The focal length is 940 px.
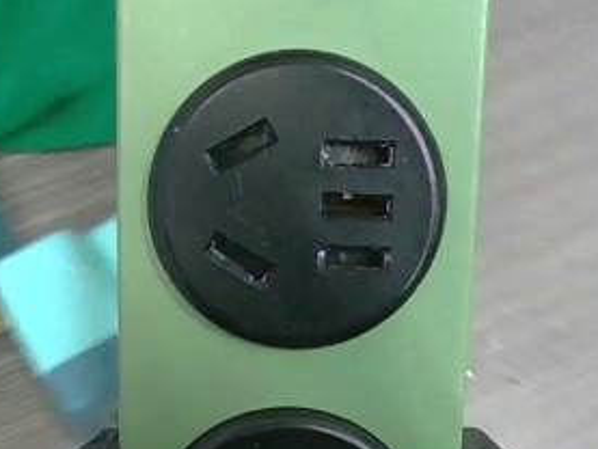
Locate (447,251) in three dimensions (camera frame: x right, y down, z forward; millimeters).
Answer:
(19, 4, 119)

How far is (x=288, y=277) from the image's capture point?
11.5cm

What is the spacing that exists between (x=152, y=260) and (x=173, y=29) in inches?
1.11

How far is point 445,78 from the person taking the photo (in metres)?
0.12

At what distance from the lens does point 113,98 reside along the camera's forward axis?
0.28 metres

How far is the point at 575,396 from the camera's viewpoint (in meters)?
0.29

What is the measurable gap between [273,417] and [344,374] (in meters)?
0.01

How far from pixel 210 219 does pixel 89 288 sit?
127 millimetres

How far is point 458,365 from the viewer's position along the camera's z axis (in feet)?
0.39

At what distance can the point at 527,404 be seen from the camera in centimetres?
28.4

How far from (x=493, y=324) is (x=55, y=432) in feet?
0.45

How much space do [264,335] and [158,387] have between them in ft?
0.05

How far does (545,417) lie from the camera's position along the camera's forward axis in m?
0.28

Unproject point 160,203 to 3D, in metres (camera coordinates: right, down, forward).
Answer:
(-0.017, -0.002, 0.114)

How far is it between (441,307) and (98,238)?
14.8 cm

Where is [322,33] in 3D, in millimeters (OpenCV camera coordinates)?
(3, -23, 117)

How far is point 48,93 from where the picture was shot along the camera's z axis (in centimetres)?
26.8

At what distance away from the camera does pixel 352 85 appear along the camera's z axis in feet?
0.37
